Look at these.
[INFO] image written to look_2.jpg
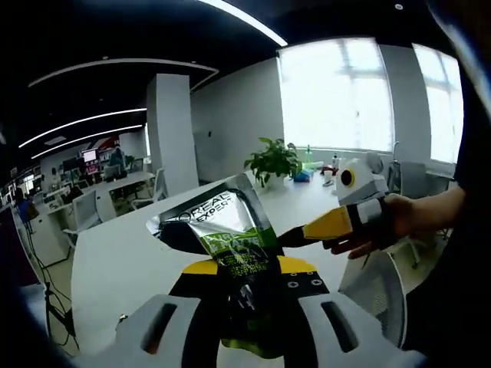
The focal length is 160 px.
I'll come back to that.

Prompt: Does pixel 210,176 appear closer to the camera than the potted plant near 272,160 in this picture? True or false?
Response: false

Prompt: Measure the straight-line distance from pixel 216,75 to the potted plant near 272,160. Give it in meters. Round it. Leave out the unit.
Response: 3.2

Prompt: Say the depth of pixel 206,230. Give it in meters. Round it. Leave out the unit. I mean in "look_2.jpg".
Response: 0.1

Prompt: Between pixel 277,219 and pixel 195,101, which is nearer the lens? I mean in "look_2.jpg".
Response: pixel 277,219

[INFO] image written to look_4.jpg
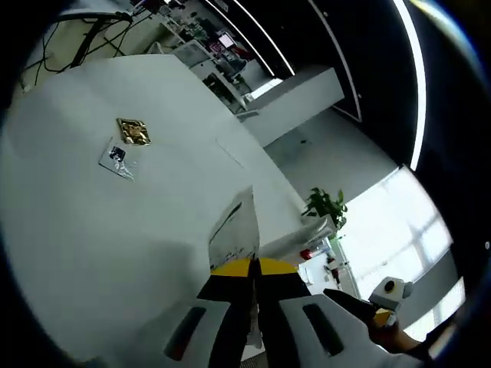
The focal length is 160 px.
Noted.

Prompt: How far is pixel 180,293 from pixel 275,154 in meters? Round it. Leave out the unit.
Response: 3.9

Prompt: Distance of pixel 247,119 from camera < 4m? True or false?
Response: true

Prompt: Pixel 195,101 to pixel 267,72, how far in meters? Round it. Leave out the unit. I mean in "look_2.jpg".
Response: 2.2

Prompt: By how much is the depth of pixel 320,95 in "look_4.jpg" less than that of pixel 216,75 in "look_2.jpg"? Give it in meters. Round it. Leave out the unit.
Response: 0.5

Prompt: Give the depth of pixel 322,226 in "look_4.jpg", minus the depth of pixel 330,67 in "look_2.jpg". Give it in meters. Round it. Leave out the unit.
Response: -1.5

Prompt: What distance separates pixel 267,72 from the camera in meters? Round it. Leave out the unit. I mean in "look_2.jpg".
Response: 2.4

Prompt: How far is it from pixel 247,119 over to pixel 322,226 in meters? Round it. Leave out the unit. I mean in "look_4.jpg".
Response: 2.9

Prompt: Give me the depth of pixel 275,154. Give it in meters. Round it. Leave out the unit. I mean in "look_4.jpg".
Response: 3.8

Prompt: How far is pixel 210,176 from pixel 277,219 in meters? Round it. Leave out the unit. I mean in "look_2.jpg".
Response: 3.4

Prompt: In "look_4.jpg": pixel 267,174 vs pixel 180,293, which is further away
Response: pixel 267,174

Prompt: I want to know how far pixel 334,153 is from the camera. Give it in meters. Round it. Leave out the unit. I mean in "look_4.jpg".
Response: 2.9

